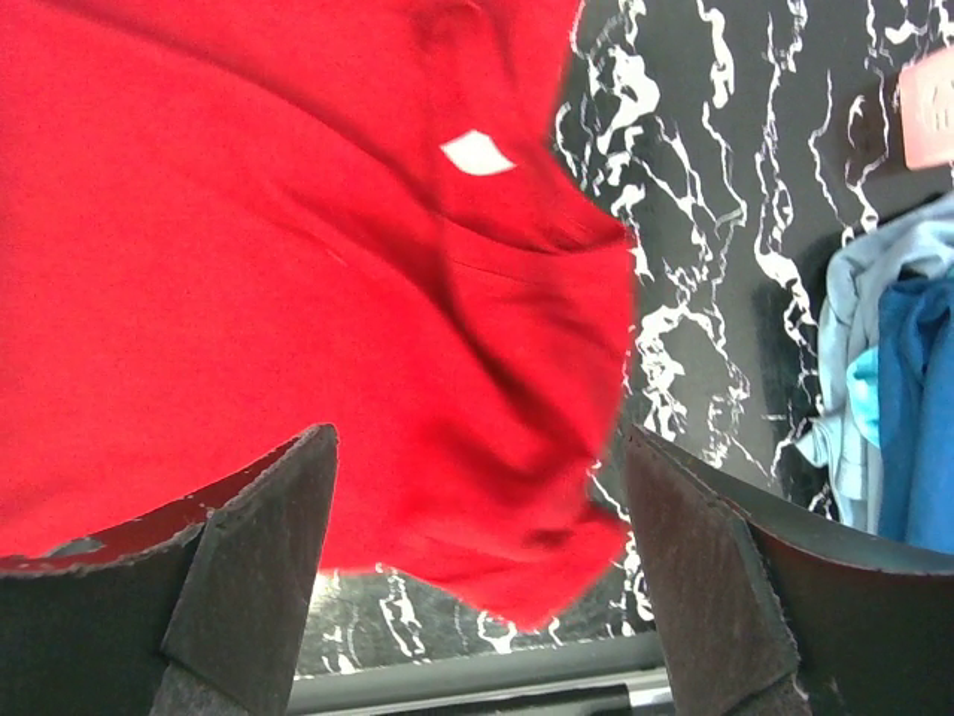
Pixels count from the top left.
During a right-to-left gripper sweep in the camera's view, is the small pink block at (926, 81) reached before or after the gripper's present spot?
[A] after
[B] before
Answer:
[B]
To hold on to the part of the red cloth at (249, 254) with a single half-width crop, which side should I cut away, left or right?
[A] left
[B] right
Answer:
[B]
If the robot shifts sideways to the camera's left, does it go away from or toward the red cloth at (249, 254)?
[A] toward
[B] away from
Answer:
[A]
